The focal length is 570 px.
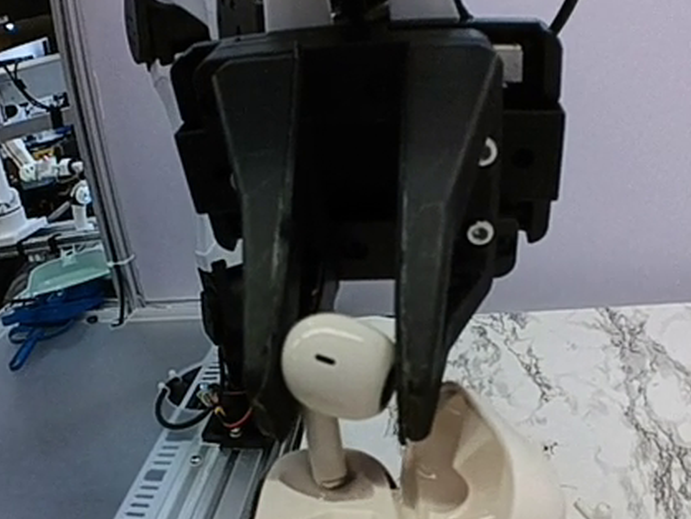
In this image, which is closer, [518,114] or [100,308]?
[518,114]

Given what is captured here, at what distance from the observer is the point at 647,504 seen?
0.367 m

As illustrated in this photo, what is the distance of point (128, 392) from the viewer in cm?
59.1

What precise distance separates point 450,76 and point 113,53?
0.687 m

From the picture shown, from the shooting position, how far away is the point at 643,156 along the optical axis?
65.0cm

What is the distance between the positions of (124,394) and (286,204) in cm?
56.5

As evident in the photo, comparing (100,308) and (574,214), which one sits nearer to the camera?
(574,214)

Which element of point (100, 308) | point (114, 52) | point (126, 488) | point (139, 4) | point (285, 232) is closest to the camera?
point (285, 232)

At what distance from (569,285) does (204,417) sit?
0.496m

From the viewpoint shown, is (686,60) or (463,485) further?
(686,60)

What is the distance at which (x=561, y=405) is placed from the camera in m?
0.496

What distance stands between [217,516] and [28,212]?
45.48 inches

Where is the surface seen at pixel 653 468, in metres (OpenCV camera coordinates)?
(0.258, 0.167, 0.402)

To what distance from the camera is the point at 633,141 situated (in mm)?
645

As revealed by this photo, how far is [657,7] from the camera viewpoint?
577 mm

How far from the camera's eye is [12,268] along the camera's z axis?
122.1 cm

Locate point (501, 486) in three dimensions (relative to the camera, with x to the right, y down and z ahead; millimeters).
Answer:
(22, 31, 72)

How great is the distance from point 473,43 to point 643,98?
2.064ft

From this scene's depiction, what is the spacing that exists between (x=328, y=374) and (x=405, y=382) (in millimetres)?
12

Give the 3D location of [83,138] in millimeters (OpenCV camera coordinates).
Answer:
(-353, -171, 709)

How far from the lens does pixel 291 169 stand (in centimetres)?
10.4

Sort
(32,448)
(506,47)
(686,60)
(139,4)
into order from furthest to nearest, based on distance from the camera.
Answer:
1. (686,60)
2. (32,448)
3. (139,4)
4. (506,47)

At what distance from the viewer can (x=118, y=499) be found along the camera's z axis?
0.434m
